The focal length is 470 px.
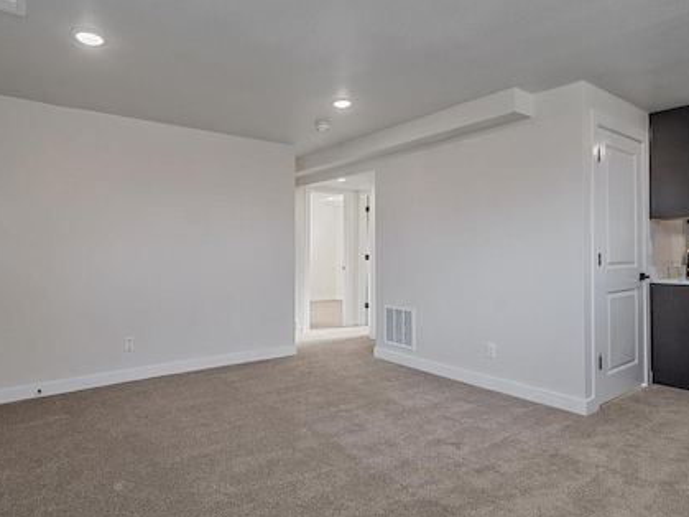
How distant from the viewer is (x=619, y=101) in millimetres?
4001

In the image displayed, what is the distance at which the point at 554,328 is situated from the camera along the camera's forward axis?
377 centimetres

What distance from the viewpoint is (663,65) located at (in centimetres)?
329

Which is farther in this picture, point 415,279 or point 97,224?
point 415,279

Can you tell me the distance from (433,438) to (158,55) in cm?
297

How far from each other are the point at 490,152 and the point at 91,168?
3.49 metres

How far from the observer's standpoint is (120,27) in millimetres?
2490

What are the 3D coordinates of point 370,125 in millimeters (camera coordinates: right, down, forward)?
(239, -1302, 4655)

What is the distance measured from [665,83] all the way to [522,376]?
243 centimetres

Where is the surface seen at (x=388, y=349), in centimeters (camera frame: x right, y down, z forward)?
(46, 99, 517)

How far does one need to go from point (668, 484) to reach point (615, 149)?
256 centimetres

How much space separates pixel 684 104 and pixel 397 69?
8.70 feet

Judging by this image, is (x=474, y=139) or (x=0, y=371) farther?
(x=474, y=139)

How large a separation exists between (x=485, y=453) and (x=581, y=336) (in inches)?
52.1

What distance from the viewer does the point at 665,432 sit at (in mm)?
3260

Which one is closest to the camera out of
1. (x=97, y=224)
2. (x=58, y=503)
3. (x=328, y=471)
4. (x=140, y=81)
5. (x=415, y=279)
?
(x=58, y=503)

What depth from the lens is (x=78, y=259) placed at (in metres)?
3.89

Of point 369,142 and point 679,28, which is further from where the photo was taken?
point 369,142

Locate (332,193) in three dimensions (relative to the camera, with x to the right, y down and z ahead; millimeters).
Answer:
(-223, -1088, 7871)

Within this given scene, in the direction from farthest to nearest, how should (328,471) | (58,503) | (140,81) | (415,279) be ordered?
1. (415,279)
2. (140,81)
3. (328,471)
4. (58,503)

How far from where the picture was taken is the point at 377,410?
3539 mm

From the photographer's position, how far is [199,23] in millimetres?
2483

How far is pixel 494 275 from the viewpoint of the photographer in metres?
4.18
